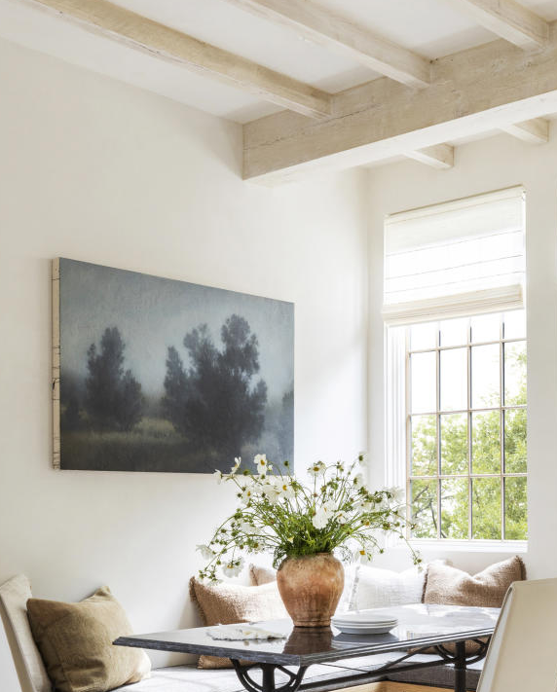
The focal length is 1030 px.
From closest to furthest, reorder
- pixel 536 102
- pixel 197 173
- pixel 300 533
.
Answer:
pixel 300 533 → pixel 536 102 → pixel 197 173

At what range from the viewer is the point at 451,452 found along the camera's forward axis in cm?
674

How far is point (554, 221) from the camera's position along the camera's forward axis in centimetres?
524

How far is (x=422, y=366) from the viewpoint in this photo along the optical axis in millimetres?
5964

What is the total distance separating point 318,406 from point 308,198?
1156 millimetres

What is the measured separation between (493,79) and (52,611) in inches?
110

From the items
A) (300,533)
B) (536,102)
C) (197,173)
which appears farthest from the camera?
(197,173)

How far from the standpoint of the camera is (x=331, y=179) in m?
5.94

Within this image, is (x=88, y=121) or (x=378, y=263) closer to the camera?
(x=88, y=121)

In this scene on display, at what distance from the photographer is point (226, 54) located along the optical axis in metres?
4.57

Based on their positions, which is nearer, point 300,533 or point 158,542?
point 300,533

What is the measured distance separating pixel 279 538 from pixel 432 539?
248 cm

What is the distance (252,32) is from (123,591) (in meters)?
2.49

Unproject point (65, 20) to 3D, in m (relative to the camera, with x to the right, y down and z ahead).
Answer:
(-0.81, -1.23, 4.09)

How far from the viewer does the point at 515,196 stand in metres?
5.45

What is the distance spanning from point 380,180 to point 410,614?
121 inches

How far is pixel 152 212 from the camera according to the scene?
499 cm

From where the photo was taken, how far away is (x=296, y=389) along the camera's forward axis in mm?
5572

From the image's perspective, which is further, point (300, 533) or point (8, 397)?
point (8, 397)

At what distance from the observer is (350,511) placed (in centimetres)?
351

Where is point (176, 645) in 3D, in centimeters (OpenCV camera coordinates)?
(-31, 92, 311)

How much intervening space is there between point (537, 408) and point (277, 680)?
1.93 metres

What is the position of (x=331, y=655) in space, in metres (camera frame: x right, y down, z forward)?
(0.15, 0.88, 2.86)
